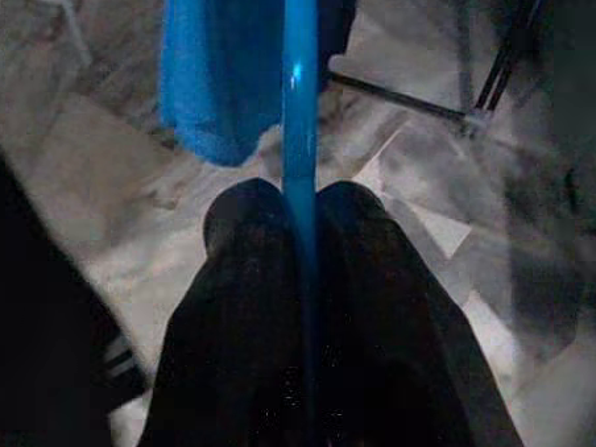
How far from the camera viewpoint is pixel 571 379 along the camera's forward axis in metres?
0.878

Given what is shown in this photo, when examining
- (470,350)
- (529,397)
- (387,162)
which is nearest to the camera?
(470,350)

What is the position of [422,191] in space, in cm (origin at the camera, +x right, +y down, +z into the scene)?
(24.7, -6.4, 108.5)

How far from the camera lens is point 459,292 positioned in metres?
0.943

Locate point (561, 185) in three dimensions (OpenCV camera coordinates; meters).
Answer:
(0.545, -0.081, 1.150)

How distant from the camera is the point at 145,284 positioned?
0.869m

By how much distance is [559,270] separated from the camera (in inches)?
39.46

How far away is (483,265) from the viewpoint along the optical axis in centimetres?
98.5

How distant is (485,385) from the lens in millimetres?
63

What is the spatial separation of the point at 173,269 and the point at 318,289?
844 millimetres

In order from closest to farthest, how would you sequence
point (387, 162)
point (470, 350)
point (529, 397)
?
point (470, 350)
point (529, 397)
point (387, 162)

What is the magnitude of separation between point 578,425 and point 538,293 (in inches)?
8.53

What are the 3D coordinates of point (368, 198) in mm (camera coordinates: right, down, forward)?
(12, -4, 90)

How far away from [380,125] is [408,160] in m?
0.114

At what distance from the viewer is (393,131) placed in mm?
1196

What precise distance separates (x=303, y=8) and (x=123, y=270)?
0.847m

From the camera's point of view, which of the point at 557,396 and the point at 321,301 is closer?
the point at 321,301

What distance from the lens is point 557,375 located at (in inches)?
34.59

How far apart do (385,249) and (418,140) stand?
1157 millimetres

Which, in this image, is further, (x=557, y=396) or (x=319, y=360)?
(x=557, y=396)

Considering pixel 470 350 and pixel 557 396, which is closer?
pixel 470 350

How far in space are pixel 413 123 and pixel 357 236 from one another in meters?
1.195

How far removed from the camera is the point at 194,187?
101.2 cm
